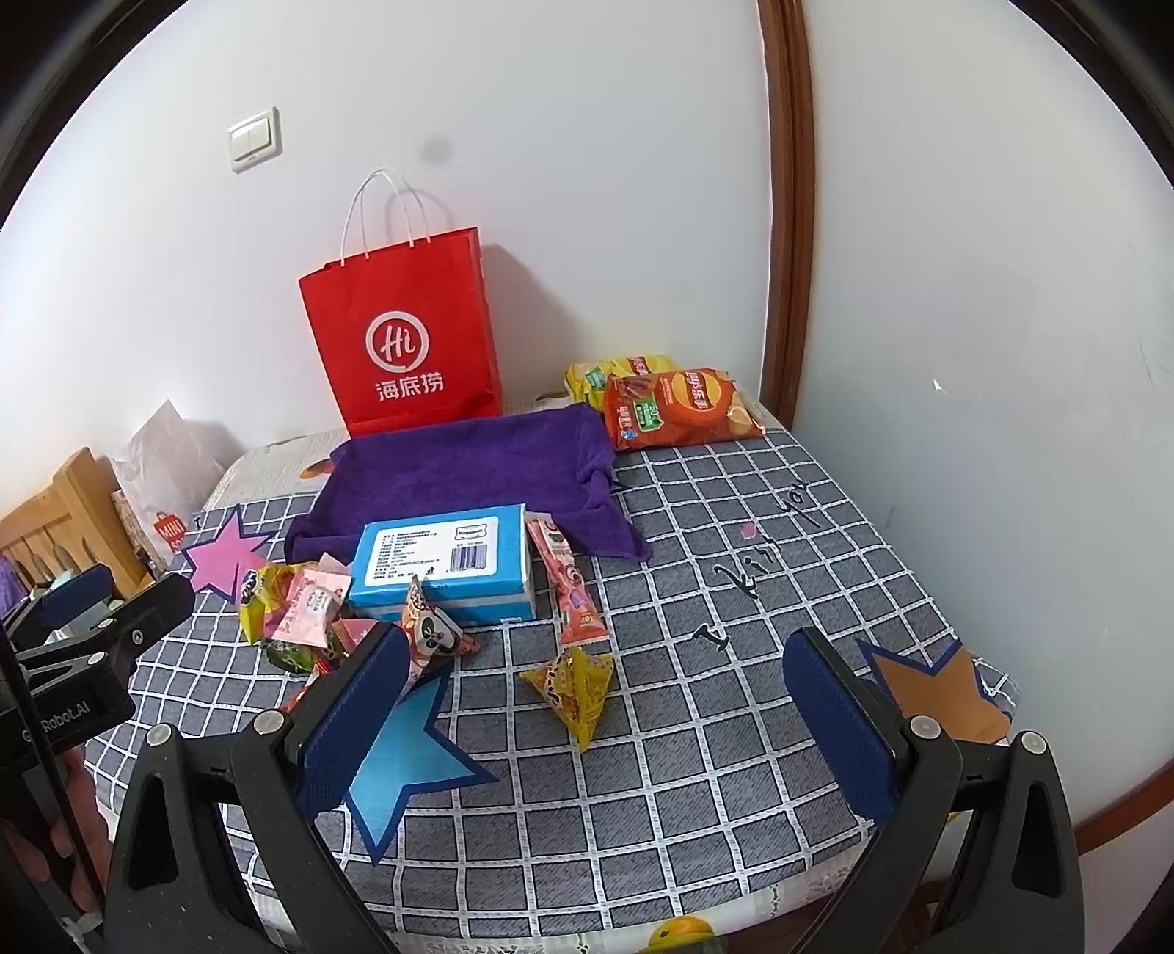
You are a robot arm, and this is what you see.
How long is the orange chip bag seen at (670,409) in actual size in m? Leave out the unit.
0.18
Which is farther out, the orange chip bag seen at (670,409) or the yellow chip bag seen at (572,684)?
orange chip bag
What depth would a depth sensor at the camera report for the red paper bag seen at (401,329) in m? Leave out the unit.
0.49
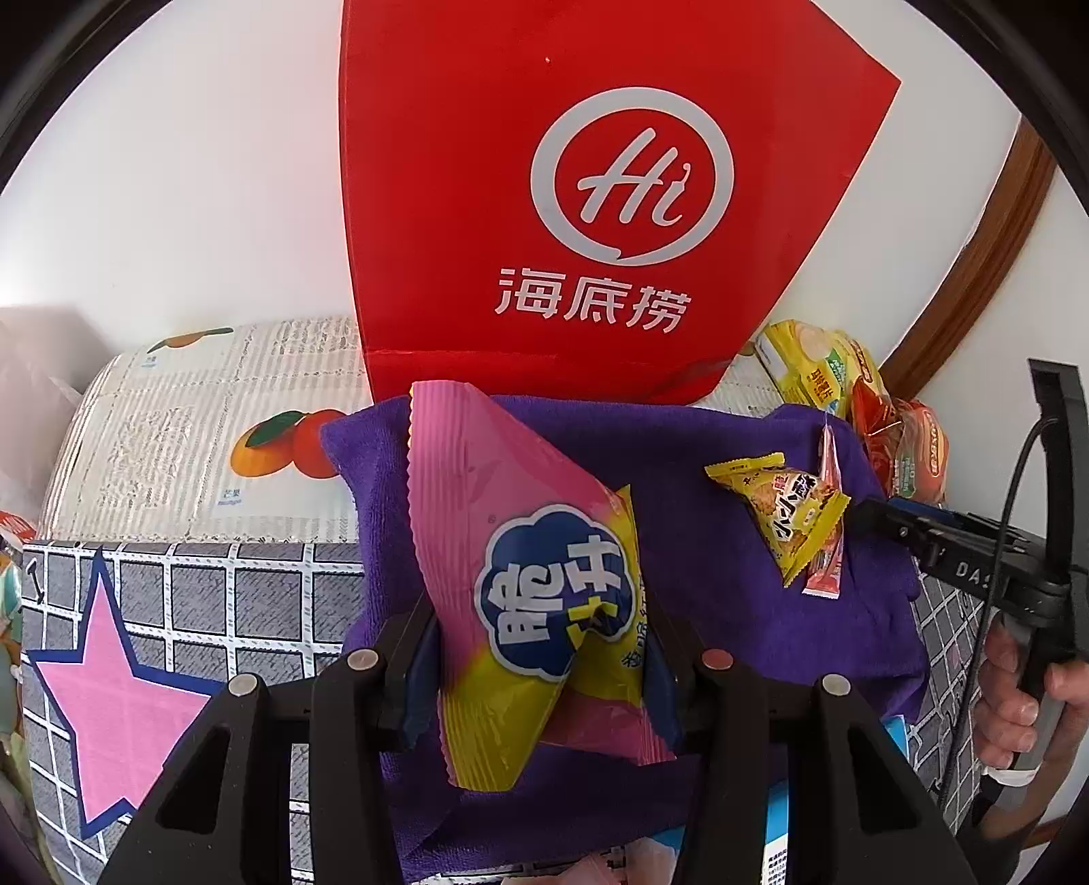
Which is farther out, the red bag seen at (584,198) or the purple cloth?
purple cloth
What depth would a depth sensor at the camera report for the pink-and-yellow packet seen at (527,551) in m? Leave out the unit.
0.08
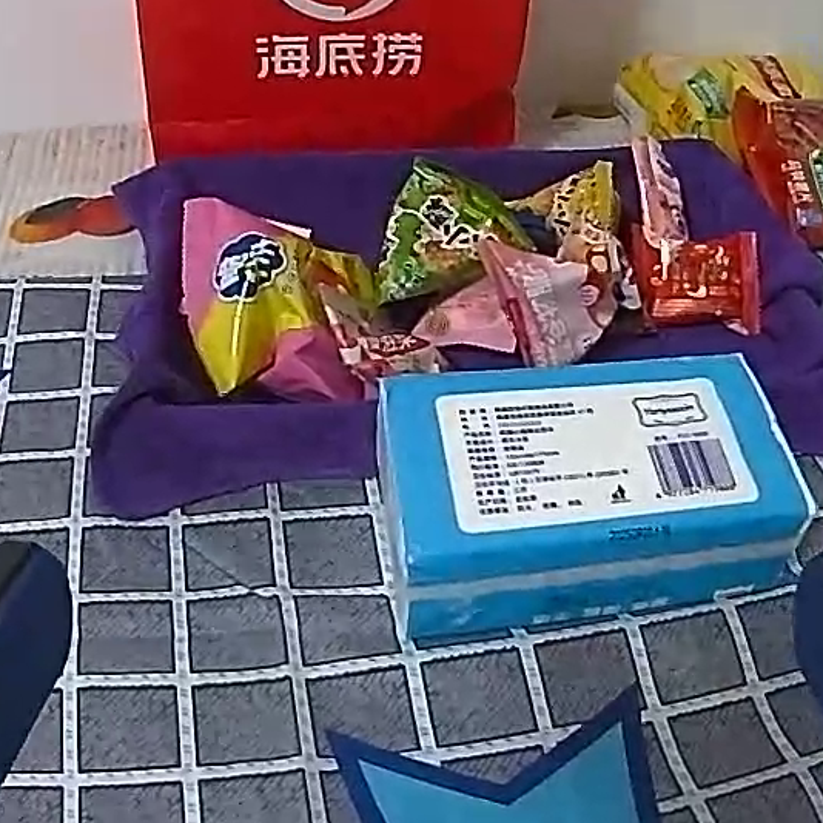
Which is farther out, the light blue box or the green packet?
green packet
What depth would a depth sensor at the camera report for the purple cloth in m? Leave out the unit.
0.37
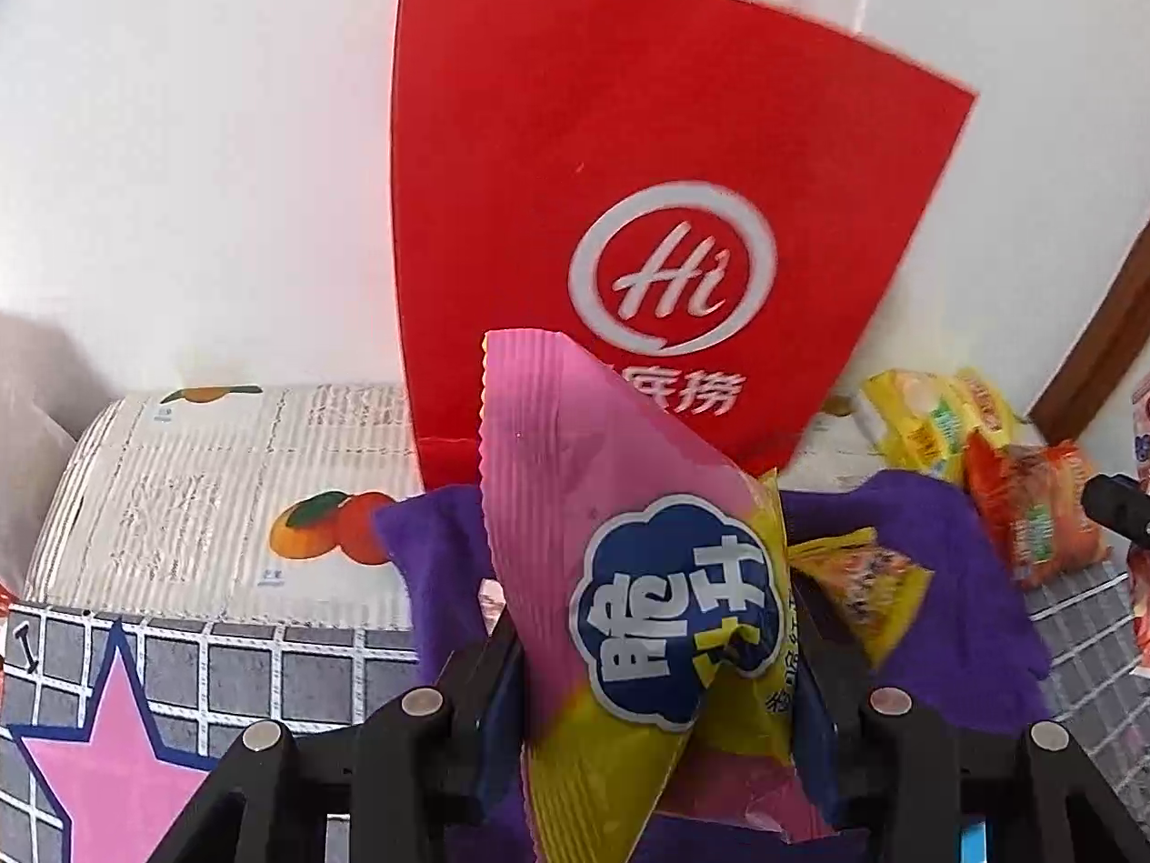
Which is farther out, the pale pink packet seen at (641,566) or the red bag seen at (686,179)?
red bag
